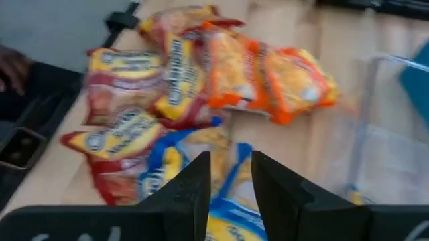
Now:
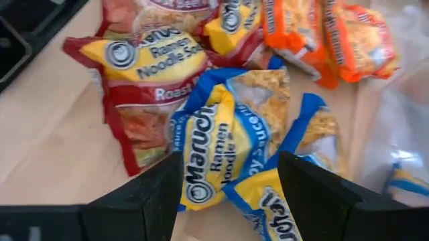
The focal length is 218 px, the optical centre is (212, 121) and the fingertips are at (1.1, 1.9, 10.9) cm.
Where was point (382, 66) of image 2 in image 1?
[320, 100]
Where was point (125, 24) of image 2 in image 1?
[105, 109]
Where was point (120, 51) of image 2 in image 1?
[94, 140]
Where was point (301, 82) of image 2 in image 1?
[256, 122]
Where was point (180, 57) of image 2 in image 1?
[139, 133]
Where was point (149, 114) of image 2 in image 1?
[122, 178]
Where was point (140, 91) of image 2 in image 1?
[112, 164]
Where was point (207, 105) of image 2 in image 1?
[161, 165]
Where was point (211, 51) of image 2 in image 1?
[166, 119]
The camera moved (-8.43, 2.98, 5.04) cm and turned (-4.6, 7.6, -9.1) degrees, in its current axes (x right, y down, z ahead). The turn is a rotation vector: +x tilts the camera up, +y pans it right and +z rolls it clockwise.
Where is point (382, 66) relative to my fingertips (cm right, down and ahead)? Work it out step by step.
In image 1: (320, 100)
Lens distortion: small
Corrected for the turn = (320, 100) rotated by (4.6, -7.6, 9.1) degrees = (290, 98)
Disparity in x = 290 − 382 = -92 px
Pixels from centre = 290 − 212 = 78 px
Depth = (focal length × move right − pixels from centre × move ahead) ÷ disparity = (218 × (-8.43) − 78 × 5.04) ÷ (-92) = (-1837.74 − 393.12) ÷ (-92) = -2230.86 ÷ (-92) = 24.2 cm
Right of the camera ≈ 19.1 cm
Down from the camera ≈ -6.2 cm
From the fingertips = (right, down, depth) − fingertips = (19.1, -6.2, 24.2) − (1.1, 1.9, 10.9) = (18.0, -8.1, 13.3) cm
Between the fingers? no
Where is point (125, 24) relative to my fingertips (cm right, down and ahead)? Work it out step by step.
In image 1: (105, 109)
Lens distortion: small
Corrected for the turn = (105, 109) rotated by (4.6, -7.6, 9.1) degrees = (70, 69)
Disparity in x = 70 − 125 = -55 px
Pixels from centre = 70 − 212 = -142 px
Depth = (focal length × move right − pixels from centre × move ahead) ÷ disparity = (218 × (-8.43) − (-142) × 5.04) ÷ (-55) = (-1837.74 − (-715.68)) ÷ (-55) = -1122.06 ÷ (-55) = 20.4 cm
Right of the camera ≈ -8.3 cm
Down from the camera ≈ -9.2 cm
From the fingertips = (right, down, depth) − fingertips = (-8.3, -9.2, 20.4) − (1.1, 1.9, 10.9) = (-9.4, -11.1, 9.5) cm
Between the fingers? no
